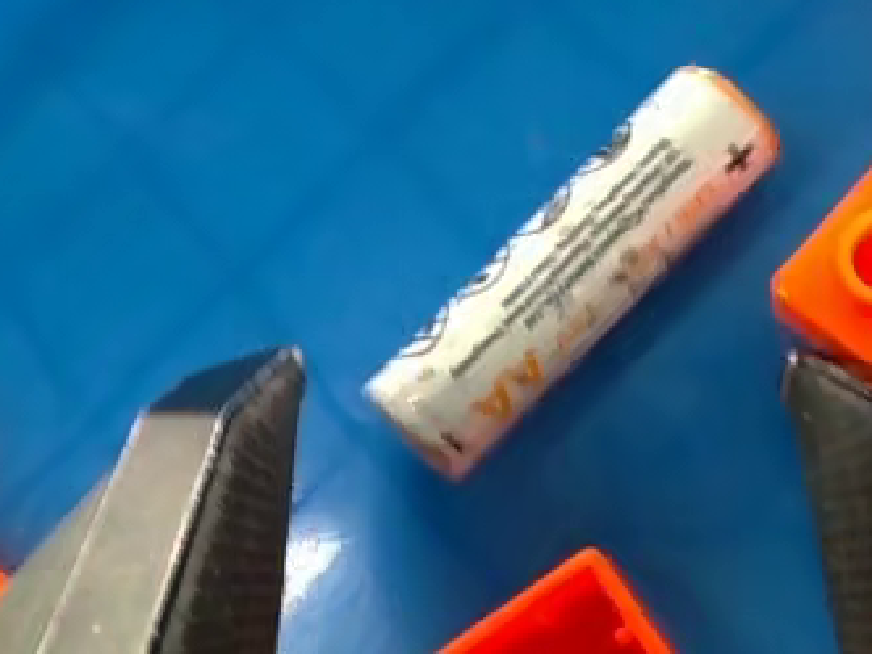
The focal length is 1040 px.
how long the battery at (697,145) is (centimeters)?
5.3
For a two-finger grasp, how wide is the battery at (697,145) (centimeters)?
1.5
